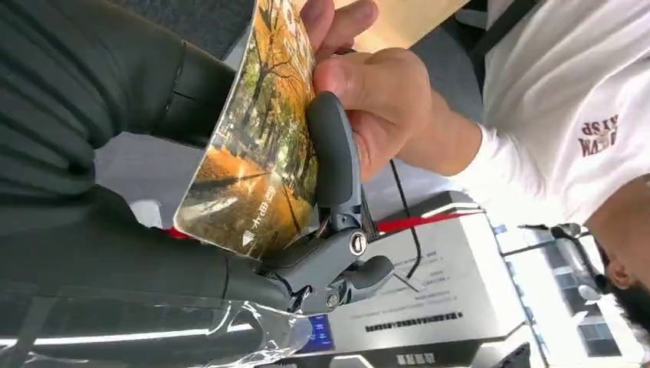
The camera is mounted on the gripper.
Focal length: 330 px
Pixel (577, 137) lies at roughly 64.9 cm from the camera.
In camera coordinates, pixel (559, 123) has a depth of 64.3 cm.
Relative to the camera, pixel (596, 73) sits at a depth of 60.9 cm.
Pixel (504, 77) sits 68.6 cm from the camera.
